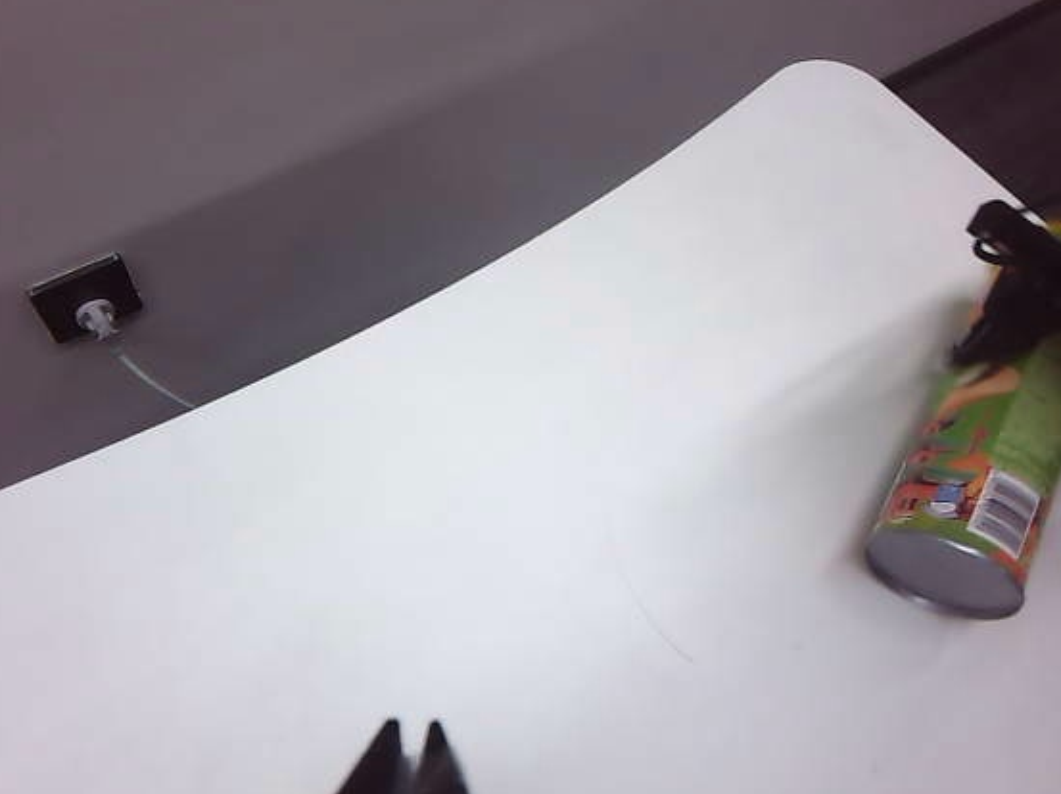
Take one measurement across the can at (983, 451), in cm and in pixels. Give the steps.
Real span ≈ 12.3 cm
Endpoints: (934, 607), (1012, 361)
Apparent span = sqrt((1012 - 934)^2 + (607 - 361)^2) = 258 px
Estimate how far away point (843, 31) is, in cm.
130.3
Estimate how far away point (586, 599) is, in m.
0.41
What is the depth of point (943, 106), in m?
1.61
